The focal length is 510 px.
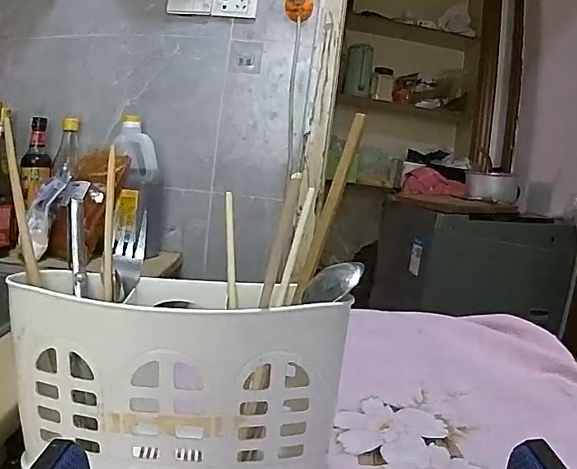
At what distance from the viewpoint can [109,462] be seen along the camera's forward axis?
0.749 ft

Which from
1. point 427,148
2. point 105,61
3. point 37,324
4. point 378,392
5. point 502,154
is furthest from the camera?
point 427,148

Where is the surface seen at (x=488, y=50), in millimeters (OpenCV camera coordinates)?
(903, -867, 2075)

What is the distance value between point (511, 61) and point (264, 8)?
5.121ft

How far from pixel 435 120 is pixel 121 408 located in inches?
88.51

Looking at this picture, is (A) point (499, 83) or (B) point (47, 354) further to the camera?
(A) point (499, 83)

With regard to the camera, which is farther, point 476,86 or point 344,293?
point 476,86

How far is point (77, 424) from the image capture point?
0.229m

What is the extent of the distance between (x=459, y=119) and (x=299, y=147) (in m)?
1.533

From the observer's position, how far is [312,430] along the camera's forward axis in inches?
9.96

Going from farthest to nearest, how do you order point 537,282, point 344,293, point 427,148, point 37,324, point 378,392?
point 427,148 → point 537,282 → point 378,392 → point 344,293 → point 37,324

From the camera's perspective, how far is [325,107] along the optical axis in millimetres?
940

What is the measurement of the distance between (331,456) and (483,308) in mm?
1151

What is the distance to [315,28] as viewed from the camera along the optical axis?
0.908m

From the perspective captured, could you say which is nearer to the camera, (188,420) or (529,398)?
(188,420)

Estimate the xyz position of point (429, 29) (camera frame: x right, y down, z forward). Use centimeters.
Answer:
(63.6, -96.2, 212.7)

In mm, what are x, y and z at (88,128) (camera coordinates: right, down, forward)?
(-391, -217, 922)

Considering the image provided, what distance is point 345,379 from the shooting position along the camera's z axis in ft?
1.507

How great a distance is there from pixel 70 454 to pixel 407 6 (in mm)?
2454

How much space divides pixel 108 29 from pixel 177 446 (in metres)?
0.894

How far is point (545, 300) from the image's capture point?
1.371 metres

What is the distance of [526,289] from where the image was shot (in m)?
1.356

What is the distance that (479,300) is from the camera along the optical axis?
134.3cm
